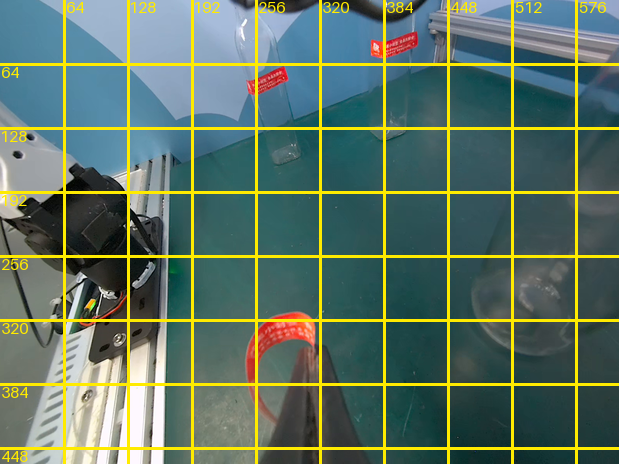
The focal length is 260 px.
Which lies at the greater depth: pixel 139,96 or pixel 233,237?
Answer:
Pixel 139,96 is more distant.
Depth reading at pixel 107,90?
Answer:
48.4 cm or so.
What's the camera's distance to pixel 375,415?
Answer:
The camera is 22.7 cm from pixel 375,415.
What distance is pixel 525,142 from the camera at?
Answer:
40.9 cm.
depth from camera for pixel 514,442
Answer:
Its depth is about 20.2 cm.
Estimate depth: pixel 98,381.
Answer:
Roughly 28.4 cm from the viewpoint.
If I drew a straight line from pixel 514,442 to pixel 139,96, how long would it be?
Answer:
approx 70.5 cm
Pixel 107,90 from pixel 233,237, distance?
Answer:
The distance is about 39.2 cm.
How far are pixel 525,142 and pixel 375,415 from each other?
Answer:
Roughly 43.8 cm in a straight line.
